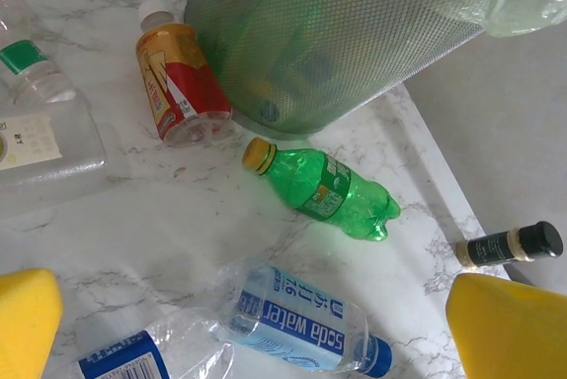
Question: In a horizontally flipped, selfie-style version of this photo, is the red-labelled bottle at (180, 83) on the right or left?
A: left B: right
Answer: B

Question: Looking at a see-through print of this image from the printed side, is the red-labelled bottle at (180, 83) to the right or left of the green yellow-capped bottle at (325, 190)?
A: right B: left
Answer: B

